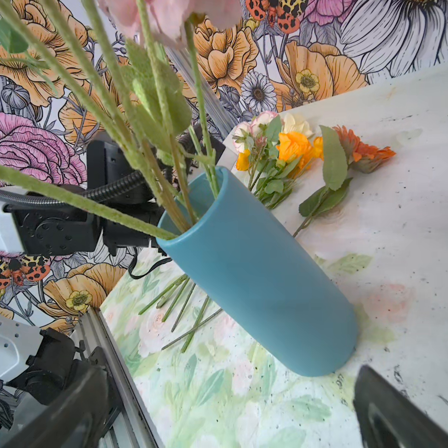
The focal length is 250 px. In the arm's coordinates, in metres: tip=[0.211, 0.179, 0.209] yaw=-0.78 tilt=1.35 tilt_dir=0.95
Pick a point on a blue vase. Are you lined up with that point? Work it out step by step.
Blue vase: at (240, 255)
Going straight down, the gripper lands: below the image
Error right in the image: about -0.004 m
Error up in the image: about 0.079 m
Image right, in the arm's axes = (cos(yaw), sin(yaw)) = (cos(-0.78), sin(-0.78)) = (0.711, -0.703)
Image up, in the arm's axes = (-sin(yaw), cos(yaw)) = (0.703, 0.711)
Move = error right * image right + error up * image up = -0.004 * (0.711, -0.703) + 0.079 * (0.703, 0.711) = (0.053, 0.059) m
Target = tip + move = (0.211, 0.179) + (0.053, 0.059) = (0.264, 0.238) m
Length of the move = sqrt(0.053^2 + 0.059^2) = 0.079 m
Lined up (within 0.02 m)? 0.079 >= 0.02, so no
